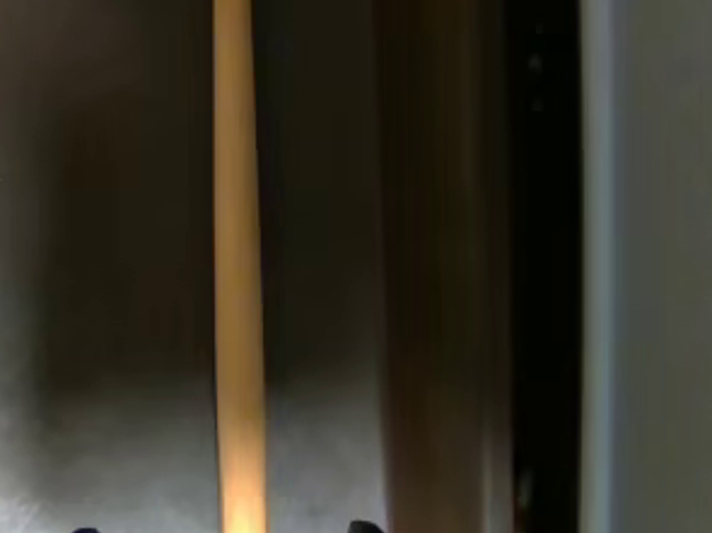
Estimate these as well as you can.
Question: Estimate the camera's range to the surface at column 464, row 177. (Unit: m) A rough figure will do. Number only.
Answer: 0.12

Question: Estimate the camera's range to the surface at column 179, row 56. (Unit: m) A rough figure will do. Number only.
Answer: 0.12

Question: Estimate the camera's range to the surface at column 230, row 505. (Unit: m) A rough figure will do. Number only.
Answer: 0.12

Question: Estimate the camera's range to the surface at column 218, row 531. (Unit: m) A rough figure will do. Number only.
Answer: 0.12

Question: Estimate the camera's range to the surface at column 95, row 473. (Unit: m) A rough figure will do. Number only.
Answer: 0.12

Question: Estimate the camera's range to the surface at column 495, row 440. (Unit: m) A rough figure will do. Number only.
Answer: 0.12

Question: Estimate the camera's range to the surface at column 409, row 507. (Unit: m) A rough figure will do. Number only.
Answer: 0.13

